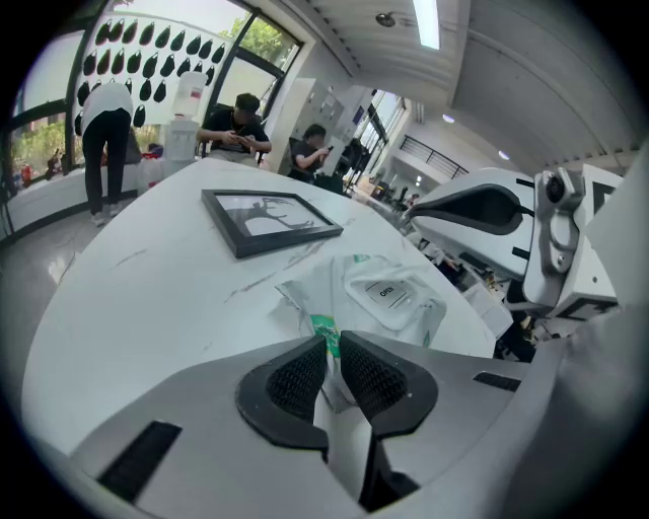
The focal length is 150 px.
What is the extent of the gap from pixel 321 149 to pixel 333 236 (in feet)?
6.021

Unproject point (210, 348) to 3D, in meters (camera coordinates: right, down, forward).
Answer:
(-0.076, 0.058, 0.075)

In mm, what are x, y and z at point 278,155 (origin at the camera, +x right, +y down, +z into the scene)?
(-747, -1524, 1953)

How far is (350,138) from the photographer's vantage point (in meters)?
3.395

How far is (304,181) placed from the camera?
178.7 centimetres

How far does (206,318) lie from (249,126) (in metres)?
1.784

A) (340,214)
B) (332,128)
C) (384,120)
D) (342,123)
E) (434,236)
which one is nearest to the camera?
(434,236)

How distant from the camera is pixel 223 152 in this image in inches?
43.86

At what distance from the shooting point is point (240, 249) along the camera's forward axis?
0.449 ft

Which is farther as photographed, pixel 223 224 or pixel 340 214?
pixel 340 214

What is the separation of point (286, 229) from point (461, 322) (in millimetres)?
377

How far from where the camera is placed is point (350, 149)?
3.540 meters

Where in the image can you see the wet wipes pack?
[377, 296]

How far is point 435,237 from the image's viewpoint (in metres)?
0.113

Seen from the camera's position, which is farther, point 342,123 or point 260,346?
point 342,123

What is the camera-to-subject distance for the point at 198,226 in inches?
5.69

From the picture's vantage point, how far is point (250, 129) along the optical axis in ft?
3.662

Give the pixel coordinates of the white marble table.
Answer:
(132, 304)

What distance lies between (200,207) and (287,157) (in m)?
2.333
